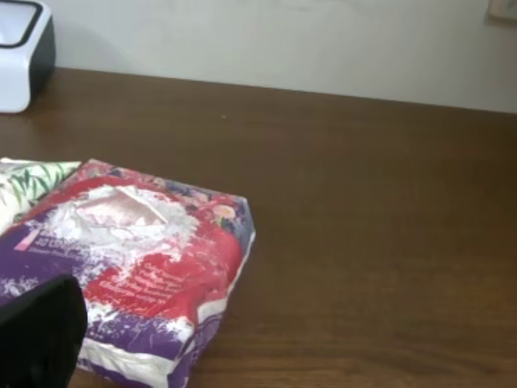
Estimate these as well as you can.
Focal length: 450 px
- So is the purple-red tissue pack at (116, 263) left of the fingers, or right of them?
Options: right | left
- left
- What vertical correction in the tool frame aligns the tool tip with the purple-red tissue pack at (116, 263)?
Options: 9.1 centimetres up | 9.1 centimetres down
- 9.1 centimetres down
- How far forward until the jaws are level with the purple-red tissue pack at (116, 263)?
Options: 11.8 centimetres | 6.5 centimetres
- 11.8 centimetres
